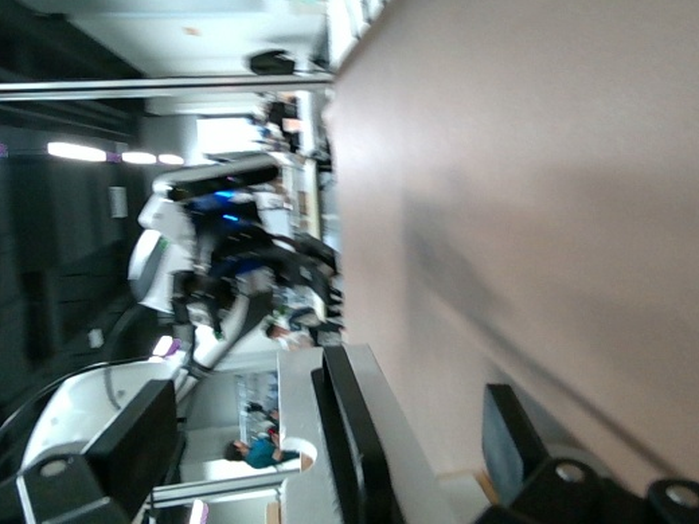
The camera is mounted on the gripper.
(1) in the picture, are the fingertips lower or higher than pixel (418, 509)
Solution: Higher.
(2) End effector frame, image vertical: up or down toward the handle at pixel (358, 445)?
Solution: Down.
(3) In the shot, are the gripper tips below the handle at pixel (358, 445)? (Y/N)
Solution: N.
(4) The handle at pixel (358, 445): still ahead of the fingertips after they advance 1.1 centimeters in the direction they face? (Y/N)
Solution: Y.
